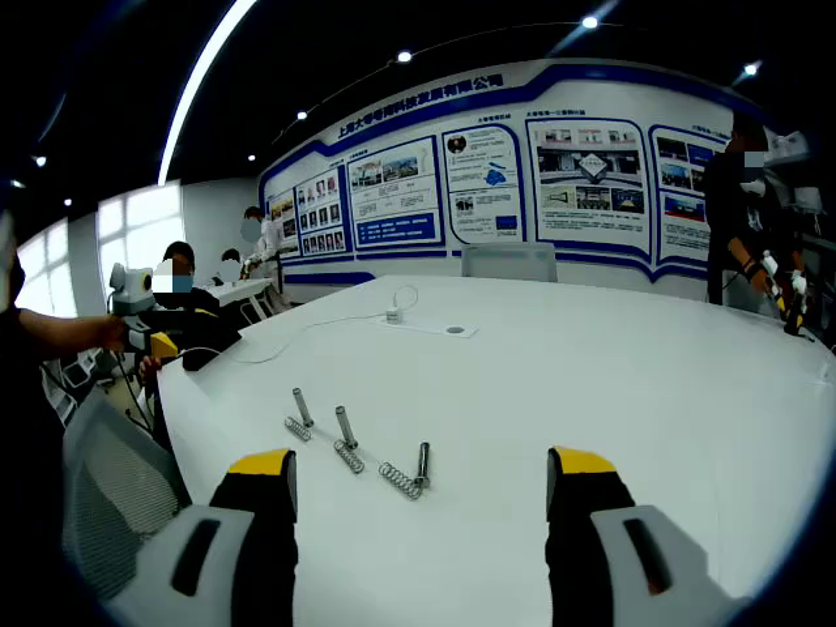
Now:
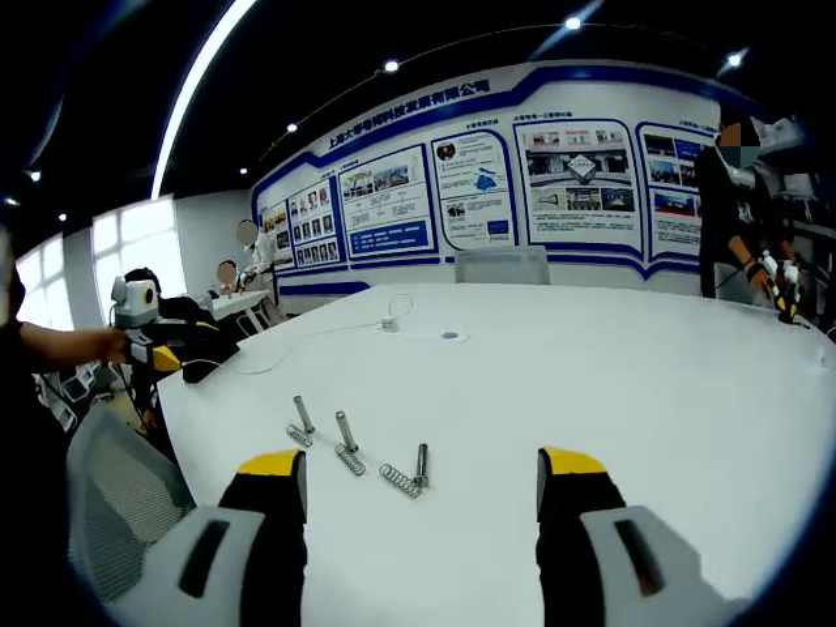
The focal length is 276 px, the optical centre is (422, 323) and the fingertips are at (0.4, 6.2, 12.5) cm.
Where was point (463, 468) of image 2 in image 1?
[465, 468]
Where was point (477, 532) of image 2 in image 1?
[478, 534]
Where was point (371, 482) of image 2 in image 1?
[370, 481]
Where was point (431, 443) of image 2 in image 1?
[433, 442]
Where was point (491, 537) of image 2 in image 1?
[493, 540]
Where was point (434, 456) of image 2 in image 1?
[435, 456]
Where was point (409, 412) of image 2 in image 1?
[412, 407]
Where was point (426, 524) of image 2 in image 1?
[427, 524]
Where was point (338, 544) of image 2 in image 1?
[338, 542]
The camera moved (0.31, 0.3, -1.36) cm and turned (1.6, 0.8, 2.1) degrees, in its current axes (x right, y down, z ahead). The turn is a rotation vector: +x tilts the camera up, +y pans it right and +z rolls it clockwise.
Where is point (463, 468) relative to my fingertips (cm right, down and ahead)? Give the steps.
Same point in image 1: (465, 468)
Lens distortion: too large to triangulate
Estimated depth ≈ 26.9 cm
Right of the camera ≈ 4.4 cm
Down from the camera ≈ 15.8 cm
From the fingertips = (right, down, depth) - fingertips = (4.4, 15.8, 26.9) - (0.4, 6.2, 12.5) = (4.0, 9.6, 14.4) cm
If I closed now, would that point be between the fingertips? no
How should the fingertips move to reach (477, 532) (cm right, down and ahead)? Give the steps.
Same point in image 1: (478, 534)
Lens distortion: too large to triangulate
Estimated depth ≈ 18.9 cm
Right of the camera ≈ 4.8 cm
Down from the camera ≈ 18.5 cm
From the fingertips = (right, down, depth) - fingertips = (4.8, 18.5, 18.9) - (0.4, 6.2, 12.5) = (4.4, 12.3, 6.4) cm
If I closed now, would that point be between the fingertips? no
